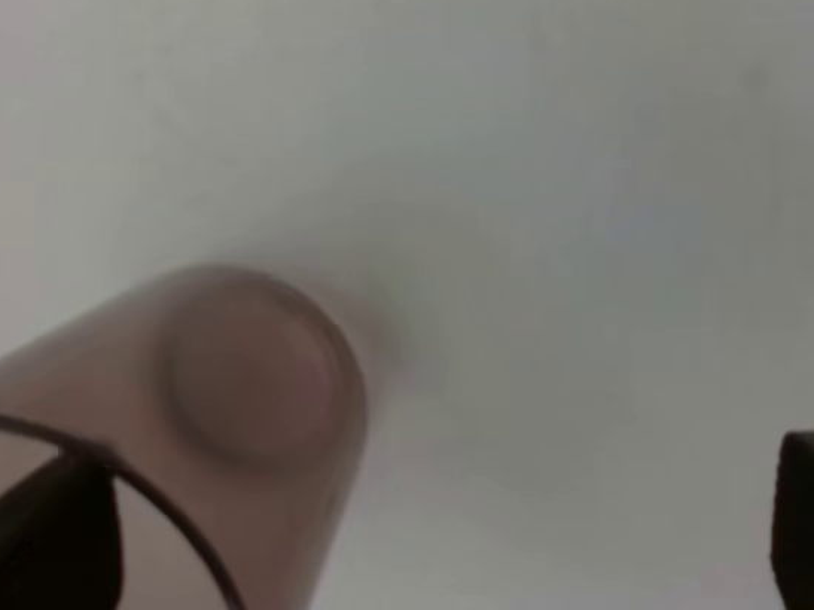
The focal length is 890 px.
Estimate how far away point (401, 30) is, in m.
0.185
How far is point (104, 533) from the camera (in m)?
0.116
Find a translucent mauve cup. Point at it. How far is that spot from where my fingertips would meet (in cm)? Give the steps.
Where the fingertips would meet: pixel (447, 489), depth ~ 12.0 cm
Translucent mauve cup: pixel (244, 430), depth ~ 20.2 cm
Ahead = object depth - fingertip depth = 20.2 - 12.0 = 8.2 cm
Right of the fingertips ~ -4.2 cm
Down from the fingertips ~ 0.8 cm
Distance = sqrt(ahead**2 + right**2 + down**2) = sqrt(8.2**2 + (-4.2)**2 + 0.8**2) = 9.2 cm
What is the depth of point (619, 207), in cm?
18.9
